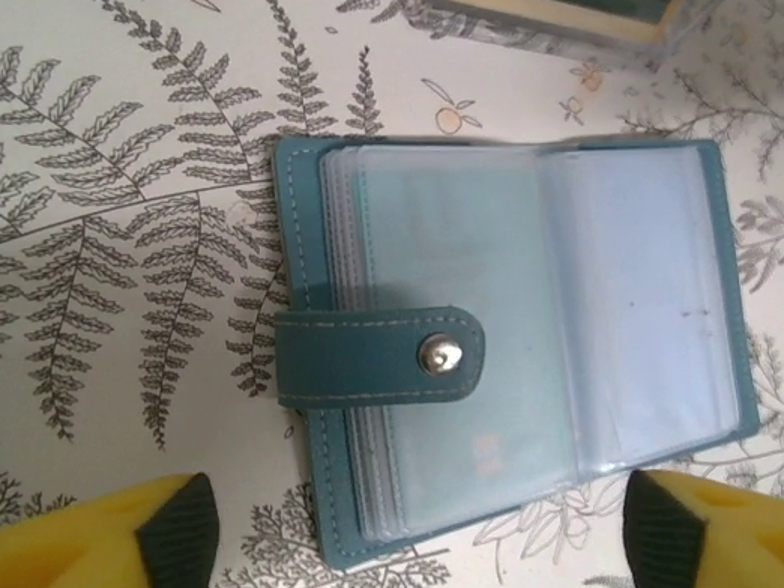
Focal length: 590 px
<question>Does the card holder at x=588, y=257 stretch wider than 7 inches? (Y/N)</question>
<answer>N</answer>
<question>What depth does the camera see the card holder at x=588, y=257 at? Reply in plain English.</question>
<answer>The z-distance from the camera to the card holder at x=588, y=257 is 6.8 inches.</answer>
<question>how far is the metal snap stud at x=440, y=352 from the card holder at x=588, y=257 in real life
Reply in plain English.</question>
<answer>Straight-line distance, the card holder at x=588, y=257 to the metal snap stud at x=440, y=352: 2.6 inches.</answer>
